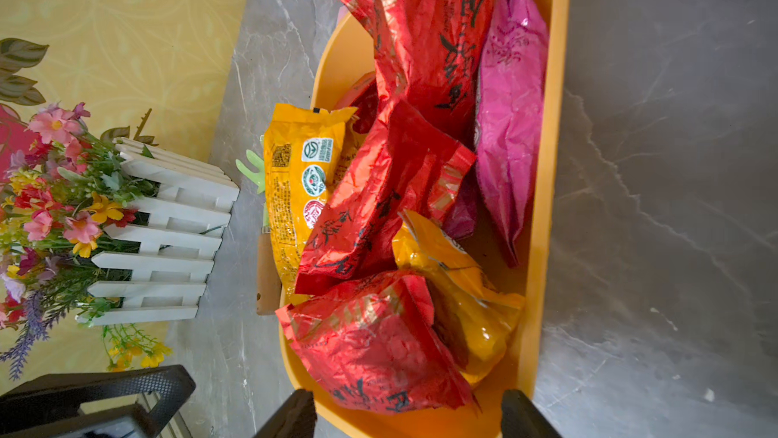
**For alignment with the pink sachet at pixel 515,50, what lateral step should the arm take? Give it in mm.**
Right: 52mm

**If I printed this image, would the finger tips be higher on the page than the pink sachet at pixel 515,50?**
No

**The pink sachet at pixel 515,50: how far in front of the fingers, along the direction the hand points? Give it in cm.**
9.7cm

